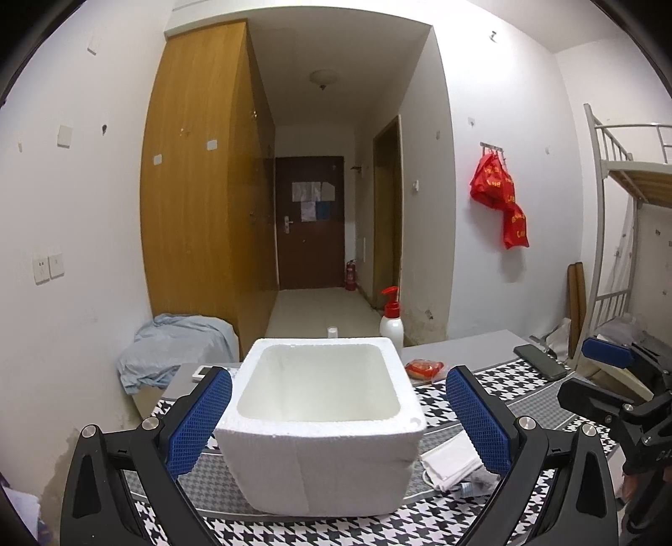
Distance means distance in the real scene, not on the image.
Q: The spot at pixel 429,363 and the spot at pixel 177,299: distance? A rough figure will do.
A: Roughly 1.4 m
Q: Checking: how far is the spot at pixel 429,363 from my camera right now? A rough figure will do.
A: Roughly 0.5 m
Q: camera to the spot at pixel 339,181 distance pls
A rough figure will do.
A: Roughly 3.7 m
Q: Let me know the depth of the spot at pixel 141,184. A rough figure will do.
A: Roughly 1.1 m
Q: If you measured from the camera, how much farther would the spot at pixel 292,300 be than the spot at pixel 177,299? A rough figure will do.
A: Roughly 2.1 m
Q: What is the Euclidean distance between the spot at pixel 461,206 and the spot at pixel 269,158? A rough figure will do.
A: Roughly 2.6 m
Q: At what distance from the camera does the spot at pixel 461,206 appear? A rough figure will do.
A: Roughly 1.3 m
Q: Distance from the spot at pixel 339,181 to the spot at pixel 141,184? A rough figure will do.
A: Roughly 3.0 m
